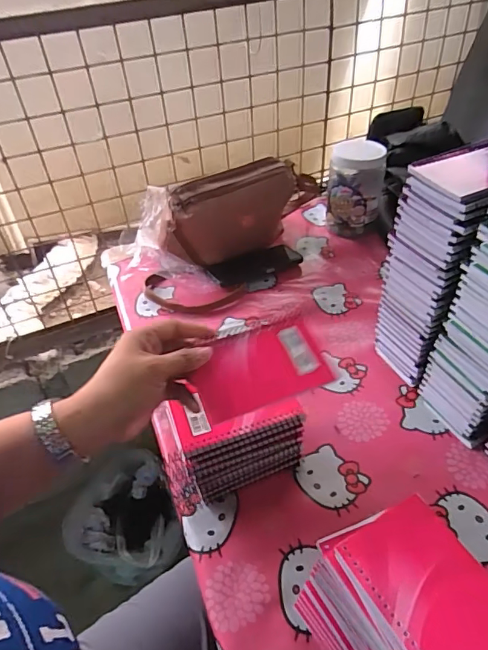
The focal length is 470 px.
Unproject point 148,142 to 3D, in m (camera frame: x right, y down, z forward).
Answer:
(-0.170, -0.326, 0.854)

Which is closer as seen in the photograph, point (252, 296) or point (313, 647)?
point (313, 647)

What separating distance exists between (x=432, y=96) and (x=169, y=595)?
3.521 ft

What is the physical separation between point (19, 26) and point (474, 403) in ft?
2.569

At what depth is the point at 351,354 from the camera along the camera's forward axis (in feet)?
2.289

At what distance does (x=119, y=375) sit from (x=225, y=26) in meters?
0.666

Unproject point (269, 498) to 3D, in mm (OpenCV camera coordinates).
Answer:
(30, 202, 542)

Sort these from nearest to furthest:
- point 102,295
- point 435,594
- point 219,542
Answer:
point 435,594 → point 219,542 → point 102,295

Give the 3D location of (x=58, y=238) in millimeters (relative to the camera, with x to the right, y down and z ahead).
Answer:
(-348, -162, 894)

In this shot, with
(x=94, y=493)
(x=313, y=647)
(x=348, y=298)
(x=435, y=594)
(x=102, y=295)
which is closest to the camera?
(x=435, y=594)

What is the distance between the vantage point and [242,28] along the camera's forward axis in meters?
0.800

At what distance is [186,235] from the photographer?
0.813m

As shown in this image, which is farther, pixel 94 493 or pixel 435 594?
pixel 94 493

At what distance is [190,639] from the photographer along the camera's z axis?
513mm

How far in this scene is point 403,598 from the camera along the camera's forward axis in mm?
316

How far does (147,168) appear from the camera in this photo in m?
0.878

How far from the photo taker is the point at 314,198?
0.995 metres

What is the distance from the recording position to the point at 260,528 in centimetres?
51.5

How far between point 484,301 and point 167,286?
0.532 meters

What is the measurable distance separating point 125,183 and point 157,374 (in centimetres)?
58.5

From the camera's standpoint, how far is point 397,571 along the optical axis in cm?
32.9

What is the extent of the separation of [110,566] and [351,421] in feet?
2.659

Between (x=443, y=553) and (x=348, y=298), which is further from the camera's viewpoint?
(x=348, y=298)
